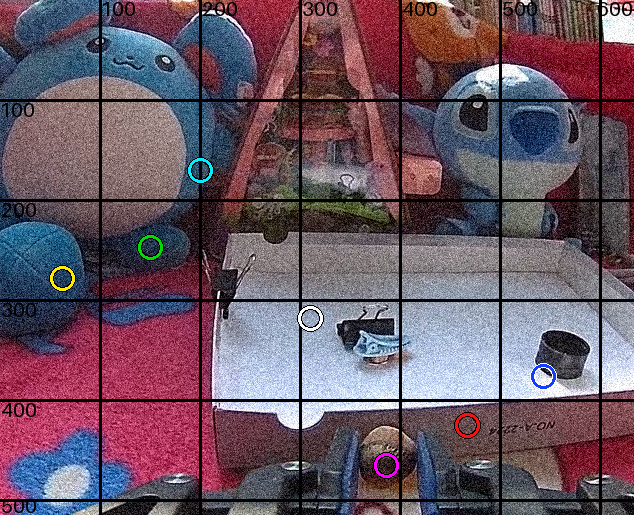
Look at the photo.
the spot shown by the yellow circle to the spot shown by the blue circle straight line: 31.8cm
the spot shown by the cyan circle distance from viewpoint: 44.4cm
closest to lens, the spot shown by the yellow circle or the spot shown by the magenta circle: The spot shown by the magenta circle
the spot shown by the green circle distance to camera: 43.4cm
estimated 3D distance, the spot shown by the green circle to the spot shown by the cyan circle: 7.4cm
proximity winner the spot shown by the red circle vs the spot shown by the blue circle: The spot shown by the red circle
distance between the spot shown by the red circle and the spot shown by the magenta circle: 11.8cm
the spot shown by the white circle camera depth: 37.1cm
